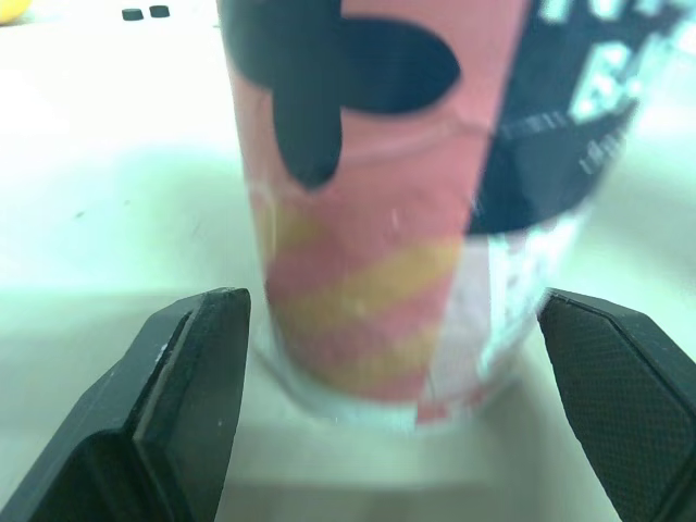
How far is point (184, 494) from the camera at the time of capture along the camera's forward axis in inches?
2.40

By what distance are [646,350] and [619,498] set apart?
25 mm

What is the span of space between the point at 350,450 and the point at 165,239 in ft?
0.289

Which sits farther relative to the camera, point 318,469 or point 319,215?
point 318,469

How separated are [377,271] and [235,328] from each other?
34 mm

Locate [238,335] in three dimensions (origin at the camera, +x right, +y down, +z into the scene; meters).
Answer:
(-0.022, 0.014, 0.083)

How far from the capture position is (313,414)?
0.305 feet

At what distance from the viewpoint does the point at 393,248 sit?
61mm

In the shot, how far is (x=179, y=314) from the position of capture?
0.074m

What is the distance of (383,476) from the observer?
8.4 centimetres

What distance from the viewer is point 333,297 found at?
0.070 metres

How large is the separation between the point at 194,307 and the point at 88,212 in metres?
0.098

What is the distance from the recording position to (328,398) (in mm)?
88

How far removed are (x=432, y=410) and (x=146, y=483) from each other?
0.174 feet

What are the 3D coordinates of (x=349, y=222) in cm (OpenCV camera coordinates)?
(0.0, -0.6, 6.0)

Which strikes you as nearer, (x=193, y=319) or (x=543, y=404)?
(x=193, y=319)

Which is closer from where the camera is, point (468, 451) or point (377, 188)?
point (377, 188)

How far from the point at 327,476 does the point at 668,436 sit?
58 mm

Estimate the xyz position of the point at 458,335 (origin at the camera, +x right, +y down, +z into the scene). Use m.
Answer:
(0.019, 0.012, 0.072)

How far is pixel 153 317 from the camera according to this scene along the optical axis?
74mm

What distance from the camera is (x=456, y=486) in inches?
3.25
